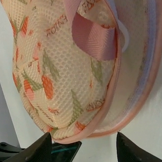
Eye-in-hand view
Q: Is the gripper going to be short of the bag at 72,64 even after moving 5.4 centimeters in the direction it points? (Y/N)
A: N
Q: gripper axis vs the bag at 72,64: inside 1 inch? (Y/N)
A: N
